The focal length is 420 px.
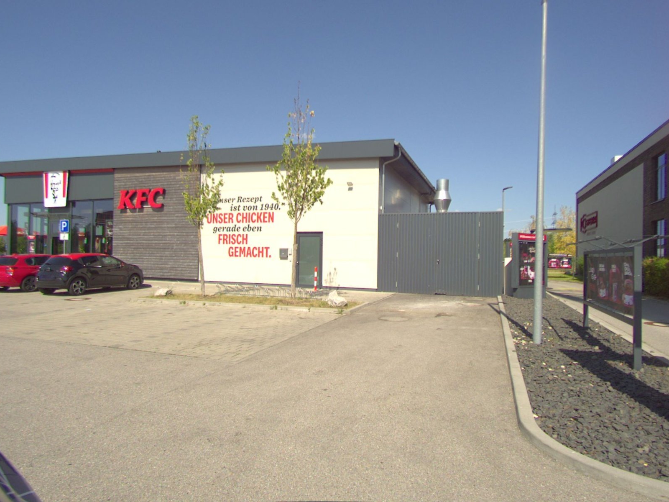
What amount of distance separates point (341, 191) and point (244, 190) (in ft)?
15.2

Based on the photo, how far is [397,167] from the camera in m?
18.6

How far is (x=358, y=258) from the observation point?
16679 millimetres

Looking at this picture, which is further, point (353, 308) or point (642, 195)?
point (642, 195)

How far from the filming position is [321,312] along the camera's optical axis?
1076 cm

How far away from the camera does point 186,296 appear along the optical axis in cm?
1401

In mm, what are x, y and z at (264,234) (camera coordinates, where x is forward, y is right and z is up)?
(18194, -3074, 730)

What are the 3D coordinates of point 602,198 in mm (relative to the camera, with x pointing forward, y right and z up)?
(28463, 17954, 3427)

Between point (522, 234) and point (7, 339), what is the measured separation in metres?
14.5

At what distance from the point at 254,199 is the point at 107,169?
28.7ft

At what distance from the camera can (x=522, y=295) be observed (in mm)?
14515

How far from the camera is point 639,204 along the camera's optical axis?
21351mm

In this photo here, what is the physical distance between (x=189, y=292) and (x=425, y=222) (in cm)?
922

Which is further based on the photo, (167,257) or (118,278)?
(167,257)

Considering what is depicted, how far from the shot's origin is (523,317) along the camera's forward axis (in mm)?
9827

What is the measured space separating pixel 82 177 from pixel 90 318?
15.5 m

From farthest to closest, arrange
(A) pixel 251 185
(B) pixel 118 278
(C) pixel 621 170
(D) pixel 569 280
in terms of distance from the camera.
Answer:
(D) pixel 569 280 → (C) pixel 621 170 → (A) pixel 251 185 → (B) pixel 118 278

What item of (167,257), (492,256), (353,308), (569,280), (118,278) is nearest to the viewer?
(353,308)

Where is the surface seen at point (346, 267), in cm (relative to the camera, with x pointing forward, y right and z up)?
(1684, 48, -64)

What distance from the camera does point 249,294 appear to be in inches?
549

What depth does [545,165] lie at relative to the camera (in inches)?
284

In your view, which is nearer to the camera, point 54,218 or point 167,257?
point 167,257

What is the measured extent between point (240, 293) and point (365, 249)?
5306 millimetres
